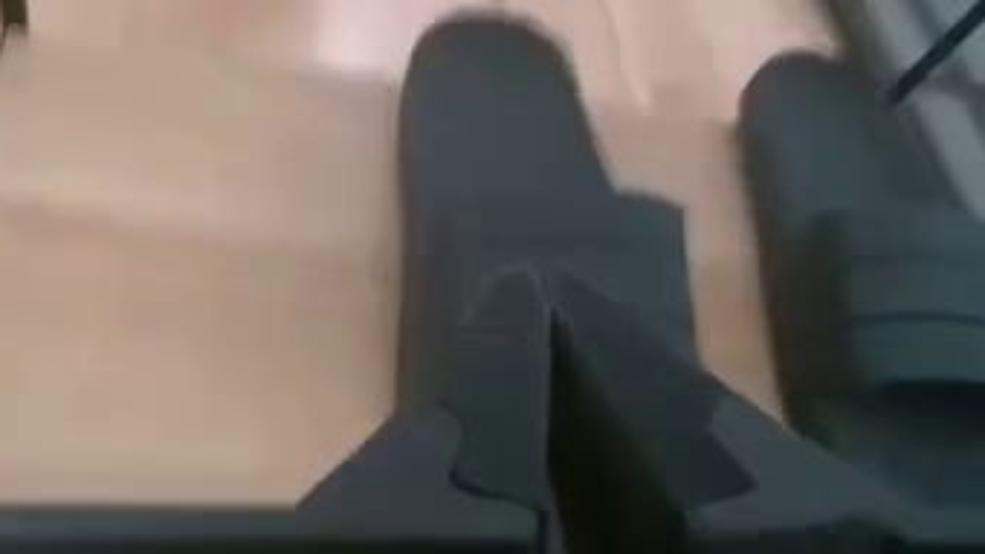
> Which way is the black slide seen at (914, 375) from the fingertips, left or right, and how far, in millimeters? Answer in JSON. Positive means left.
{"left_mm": -154}
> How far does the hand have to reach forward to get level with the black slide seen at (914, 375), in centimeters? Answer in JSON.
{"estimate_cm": 17.5}
